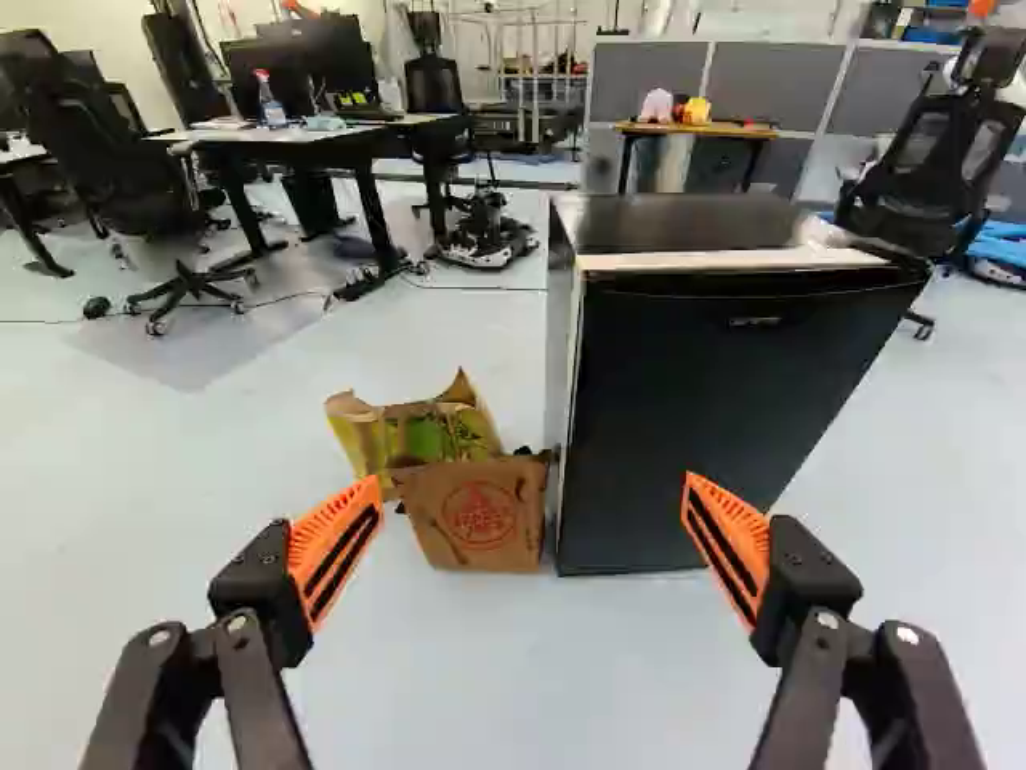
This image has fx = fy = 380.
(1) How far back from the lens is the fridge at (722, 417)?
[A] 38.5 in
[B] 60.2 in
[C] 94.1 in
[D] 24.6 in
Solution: D
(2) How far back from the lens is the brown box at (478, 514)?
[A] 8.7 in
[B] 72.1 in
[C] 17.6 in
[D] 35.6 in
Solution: D
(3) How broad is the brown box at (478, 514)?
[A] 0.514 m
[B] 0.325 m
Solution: B
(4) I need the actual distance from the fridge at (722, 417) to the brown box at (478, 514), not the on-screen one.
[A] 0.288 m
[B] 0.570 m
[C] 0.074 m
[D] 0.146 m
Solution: B
